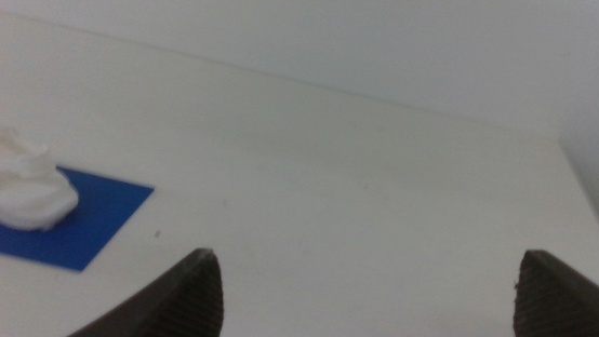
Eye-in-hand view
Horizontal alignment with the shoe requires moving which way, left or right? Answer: left
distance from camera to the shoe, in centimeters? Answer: 33.4
